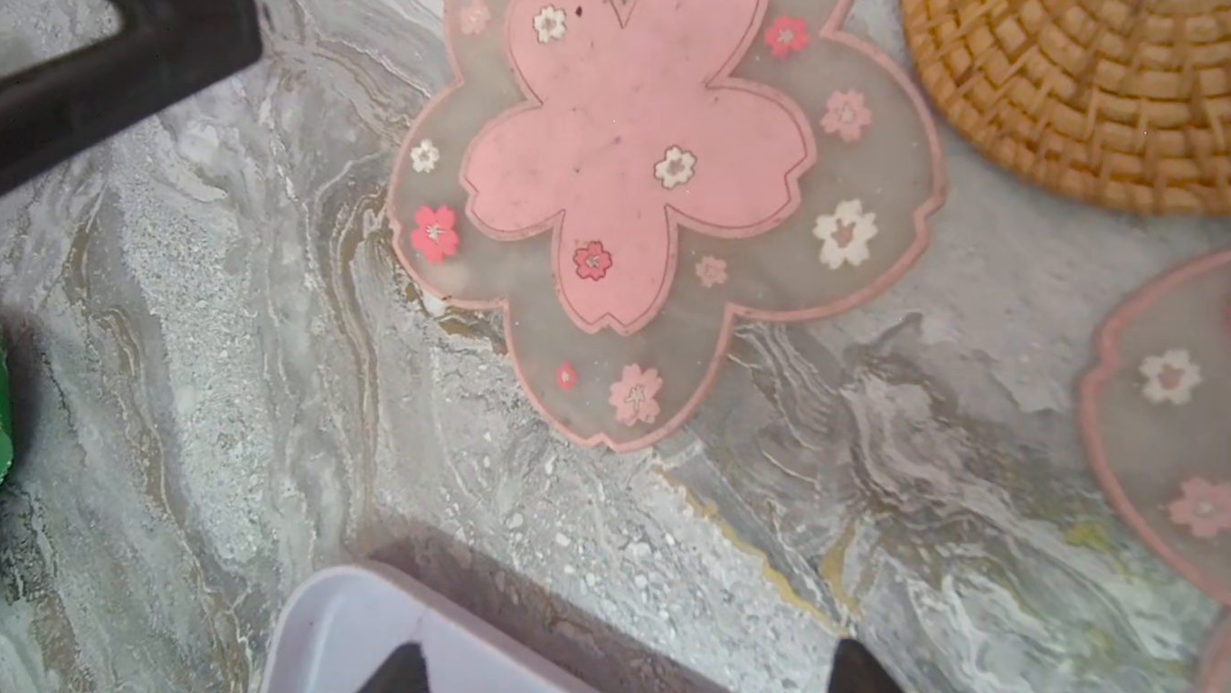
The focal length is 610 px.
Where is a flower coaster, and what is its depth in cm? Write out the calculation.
Position in the image: (669, 163)
Endpoints: (393, 221), (900, 69)
Apparent span = sqrt((900 - 393)^2 + (221 - 69)^2) = 529 px
Actual span: about 14.8 cm
Depth = focal length * actual span / apparent span = 610 * 14.8 / 529 = 17.1 cm
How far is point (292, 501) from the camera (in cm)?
20.9
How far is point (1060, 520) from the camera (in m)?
0.125
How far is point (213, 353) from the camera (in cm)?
22.7
